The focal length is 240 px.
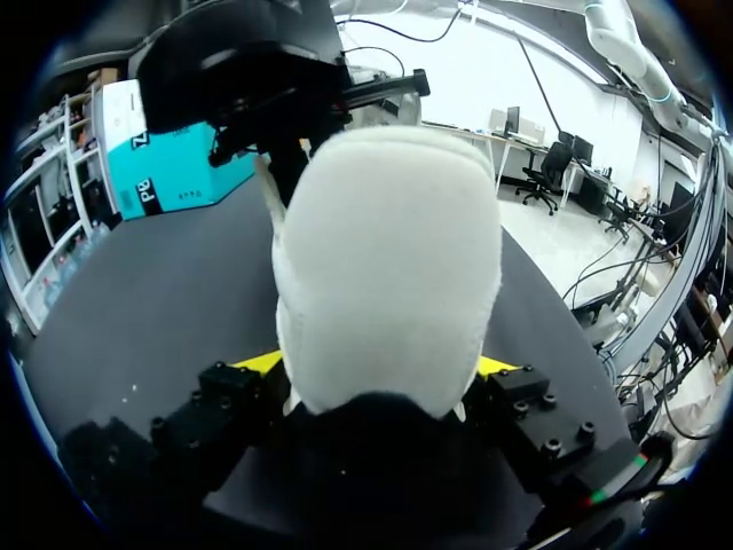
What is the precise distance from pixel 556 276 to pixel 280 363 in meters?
1.935

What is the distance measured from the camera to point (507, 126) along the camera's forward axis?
232.3 cm

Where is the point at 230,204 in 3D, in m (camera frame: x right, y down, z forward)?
(-0.211, -0.097, 0.307)

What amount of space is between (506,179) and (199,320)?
3750mm

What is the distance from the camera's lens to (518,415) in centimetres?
5.2

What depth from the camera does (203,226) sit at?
0.841 feet

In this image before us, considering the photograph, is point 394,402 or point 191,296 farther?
point 191,296

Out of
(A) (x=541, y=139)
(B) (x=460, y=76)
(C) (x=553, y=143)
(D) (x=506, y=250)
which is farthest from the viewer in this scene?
(A) (x=541, y=139)

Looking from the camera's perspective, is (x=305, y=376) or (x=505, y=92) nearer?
(x=305, y=376)

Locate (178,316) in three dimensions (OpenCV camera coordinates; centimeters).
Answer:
(-15.3, 3.8, 14.2)

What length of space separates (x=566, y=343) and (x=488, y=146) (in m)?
3.096

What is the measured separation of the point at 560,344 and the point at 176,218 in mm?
492

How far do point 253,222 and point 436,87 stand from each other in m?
3.157

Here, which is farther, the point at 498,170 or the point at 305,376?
the point at 498,170

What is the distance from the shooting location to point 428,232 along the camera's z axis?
0.171 ft

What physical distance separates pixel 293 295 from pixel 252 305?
12.6 cm

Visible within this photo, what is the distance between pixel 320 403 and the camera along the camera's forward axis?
0.202ft

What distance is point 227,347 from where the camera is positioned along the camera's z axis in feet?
0.425

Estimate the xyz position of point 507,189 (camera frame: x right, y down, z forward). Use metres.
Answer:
(1.929, -1.130, 2.908)

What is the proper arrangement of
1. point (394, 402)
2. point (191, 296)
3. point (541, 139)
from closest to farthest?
1. point (394, 402)
2. point (191, 296)
3. point (541, 139)

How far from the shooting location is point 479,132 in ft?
7.801

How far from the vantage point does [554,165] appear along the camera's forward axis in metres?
1.975

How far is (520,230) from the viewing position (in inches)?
75.92
